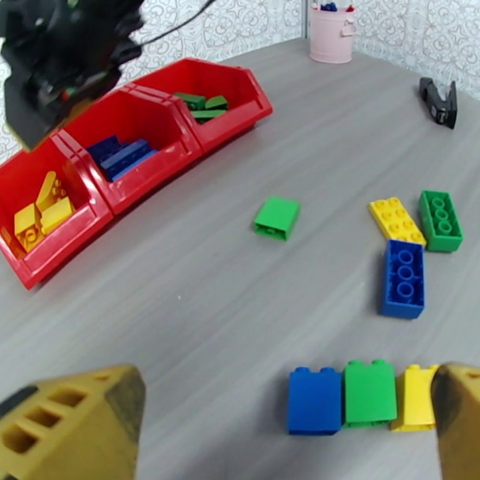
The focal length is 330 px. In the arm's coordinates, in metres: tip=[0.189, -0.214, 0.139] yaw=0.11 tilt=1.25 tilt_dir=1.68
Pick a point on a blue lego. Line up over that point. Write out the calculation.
Blue lego: pixel (314, 406)
Going straight down, the gripper lands at: (286, 443)
Offset right in the image ≈ 0.017 m
Offset up in the image ≈ 0.019 m
Image right, in the arm's axes = (cos(yaw), sin(yaw)) = (cos(0.11), sin(0.11)) = (0.994, 0.110)
Image up, in the arm's axes = (-sin(yaw), cos(yaw)) = (-0.110, 0.994)
Move = offset right · image right + offset up · image up = 0.017 · (0.994, 0.110) + 0.019 · (-0.110, 0.994) = (0.015, 0.021) m
Target = tip + move = (0.189, -0.214) + (0.015, 0.021) = (0.204, -0.193) m
Distance to move = √(0.015² + 0.021²) = 0.026 m
Lined up before moving (within 0.02 m)? 0.026 ≥ 0.02, so no
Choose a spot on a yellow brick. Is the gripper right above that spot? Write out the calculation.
Yellow brick: pixel (391, 215)
Going straight down, the gripper lands at: (286, 443)
Offset right in the image ≈ 0.104 m
Offset up in the image ≈ 0.194 m
Image right, in the arm's axes = (cos(yaw), sin(yaw)) = (cos(0.11), sin(0.11)) = (0.994, 0.110)
Image up, in the arm's axes = (-sin(yaw), cos(yaw)) = (-0.110, 0.994)
Move = offset right · image right + offset up · image up = 0.104 · (0.994, 0.110) + 0.194 · (-0.110, 0.994) = (0.082, 0.204) m
Target = tip + move = (0.189, -0.214) + (0.082, 0.204) = (0.271, -0.010) m
Distance to move = √(0.082² + 0.204²) = 0.220 m
Lined up (within 0.02 m)? 0.220 ≥ 0.02, so no
